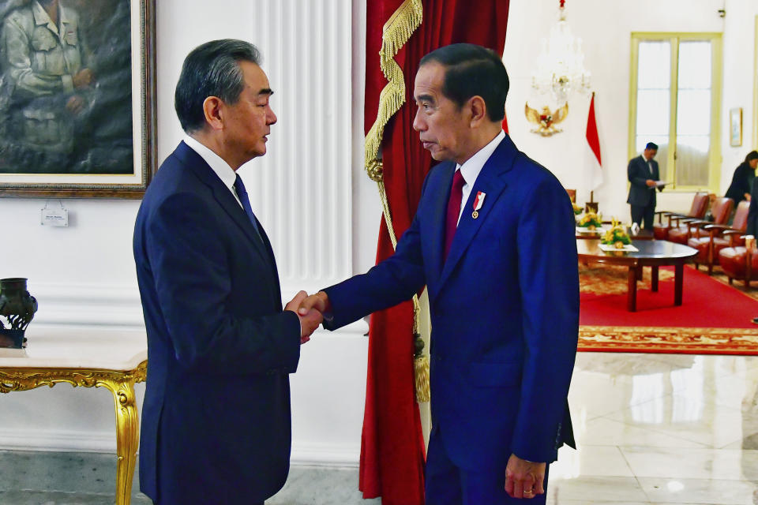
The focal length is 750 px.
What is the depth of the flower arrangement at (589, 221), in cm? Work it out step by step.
Edge pixels: (577, 221), (601, 221)
Real size ≈ 32.4 cm
Apparent size = 601 − 577 = 24 px
Depth = focal length × real size / apparent size = 750 × 32.4 / 24 = 1012.5 cm
